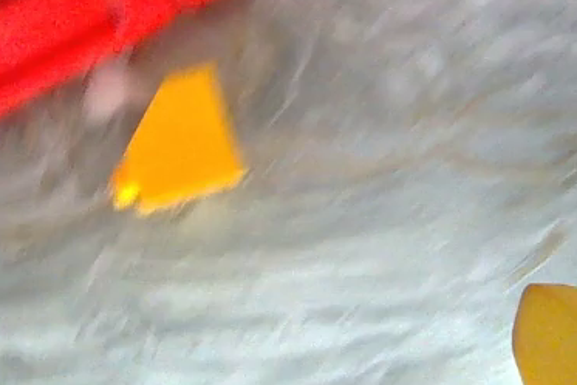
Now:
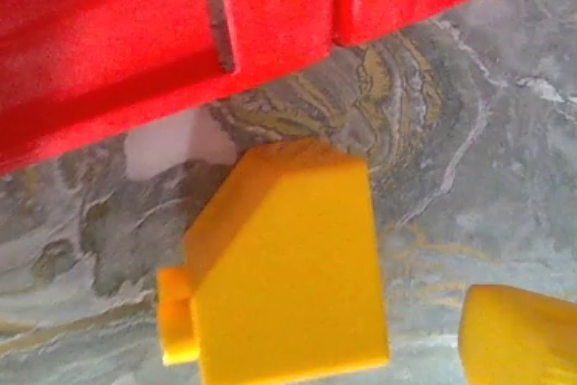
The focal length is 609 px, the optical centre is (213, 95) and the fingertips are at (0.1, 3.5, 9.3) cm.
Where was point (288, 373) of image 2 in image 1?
[186, 189]
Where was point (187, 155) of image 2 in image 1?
[126, 105]
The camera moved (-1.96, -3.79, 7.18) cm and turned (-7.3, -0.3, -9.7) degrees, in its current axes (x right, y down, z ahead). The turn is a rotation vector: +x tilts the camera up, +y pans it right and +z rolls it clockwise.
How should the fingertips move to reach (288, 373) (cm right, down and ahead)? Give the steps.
Same point in image 1: (186, 189)
Lens distortion: small
Without the rotation = (186, 189) rotated by (7.3, 0.3, 9.7) degrees = (181, 105)
Shift in y = 105 - 373 = -268 px
Pixels from centre = 105 - 95 = 10 px
Depth = (focal length * move down - pixels from centre * move ahead) / shift = (609 * (-3.79) - 10 * 7.18) / (-268) = (-2308.11 - 71.8) / (-268) = -2379.91 / (-268) = 8.9 cm
Right of the camera = (x - centre x) * depth / focal length = (288 - 213) * 8.9 / 609 = 1.1 cm
Down from the camera = (y - centre y) * depth / focal length = (373 - 95) * 8.9 / 609 = 4.1 cm
Offset = (right, down, depth) - fingertips = (1.1, 4.1, 8.9) - (0.1, 3.5, 9.3) = (1.0, 0.6, -0.4) cm
Would closing now pinch that exact spot? yes
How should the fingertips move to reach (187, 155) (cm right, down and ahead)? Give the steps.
Same point in image 1: (126, 105)
Lens distortion: small
Without the rotation = (126, 105) rotated by (7.3, 0.3, 9.7) degrees = (135, 13)
Shift in y = 13 - 155 = -142 px
Pixels from centre = 13 - 95 = -82 px
Depth = (focal length * move down - pixels from centre * move ahead) / shift = (609 * (-3.79) - (-82) * 7.18) / (-142) = (-2308.11 - (-588.76)) / (-142) = -1719.35 / (-142) = 12.1 cm
Right of the camera = (x - centre x) * depth / focal length = (187 - 213) * 12.1 / 609 = -0.5 cm
Down from the camera = (y - centre y) * depth / focal length = (155 - 95) * 12.1 / 609 = 1.2 cm
Offset = (right, down, depth) - fingertips = (-0.5, 1.2, 12.1) - (0.1, 3.5, 9.3) = (-0.6, -2.3, 2.8) cm
Would closing now pinch that exact spot? no
